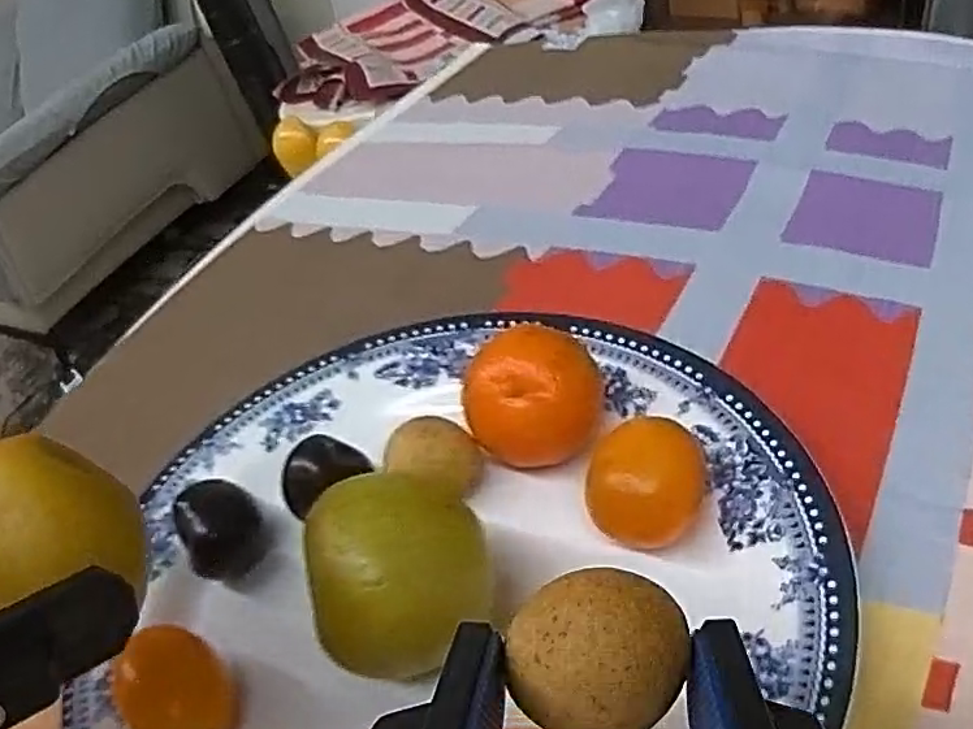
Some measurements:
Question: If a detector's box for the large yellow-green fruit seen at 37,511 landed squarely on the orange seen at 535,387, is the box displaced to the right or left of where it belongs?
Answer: right

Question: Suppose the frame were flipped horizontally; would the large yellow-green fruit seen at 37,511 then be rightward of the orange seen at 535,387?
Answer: yes

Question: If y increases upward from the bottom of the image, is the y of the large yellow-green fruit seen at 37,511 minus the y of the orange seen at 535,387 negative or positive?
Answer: negative

